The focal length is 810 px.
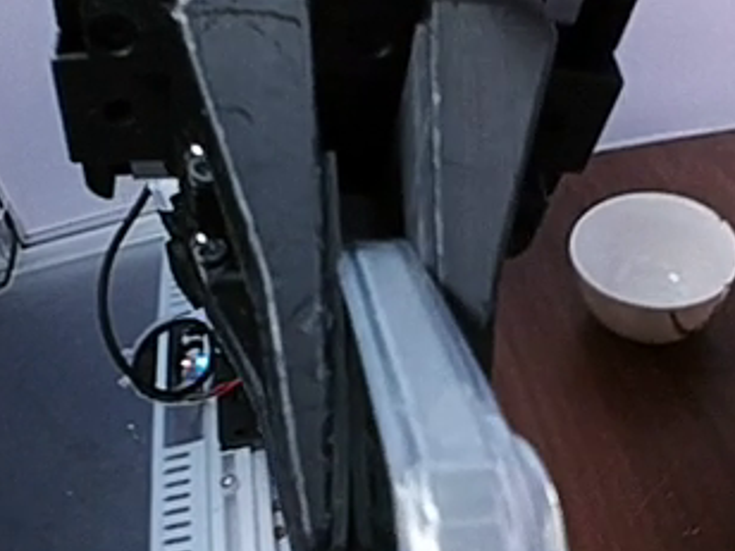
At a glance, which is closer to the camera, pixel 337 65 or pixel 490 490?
pixel 490 490

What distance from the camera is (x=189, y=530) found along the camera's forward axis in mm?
482

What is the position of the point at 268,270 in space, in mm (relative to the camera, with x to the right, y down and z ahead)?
(-12, -1, 100)

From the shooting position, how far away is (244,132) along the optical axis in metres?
0.104

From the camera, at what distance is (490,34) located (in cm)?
11.3

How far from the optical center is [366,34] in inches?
4.72

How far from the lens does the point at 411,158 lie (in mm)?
109

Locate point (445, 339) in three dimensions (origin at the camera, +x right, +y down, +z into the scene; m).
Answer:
(0.008, 0.007, 0.086)

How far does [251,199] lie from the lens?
4.01 inches

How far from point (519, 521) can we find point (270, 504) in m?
0.448

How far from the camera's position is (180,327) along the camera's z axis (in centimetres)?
62.2

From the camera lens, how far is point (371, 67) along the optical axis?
0.123 meters

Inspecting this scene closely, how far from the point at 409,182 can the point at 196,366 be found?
0.506 metres

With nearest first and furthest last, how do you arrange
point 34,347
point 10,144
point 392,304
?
1. point 392,304
2. point 34,347
3. point 10,144

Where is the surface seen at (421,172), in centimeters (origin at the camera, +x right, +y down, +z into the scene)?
(0.7, -1.4, 10.7)

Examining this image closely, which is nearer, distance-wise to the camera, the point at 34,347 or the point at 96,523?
the point at 96,523

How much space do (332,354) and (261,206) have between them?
2.1 centimetres

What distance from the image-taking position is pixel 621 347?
21.35 inches

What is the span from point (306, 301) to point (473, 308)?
0.021m

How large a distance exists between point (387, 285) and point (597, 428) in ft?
1.424

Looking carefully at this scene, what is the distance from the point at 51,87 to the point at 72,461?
1.076 feet

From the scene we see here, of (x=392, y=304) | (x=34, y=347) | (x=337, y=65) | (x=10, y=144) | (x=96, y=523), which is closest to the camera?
(x=392, y=304)

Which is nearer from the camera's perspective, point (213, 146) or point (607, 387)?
point (213, 146)
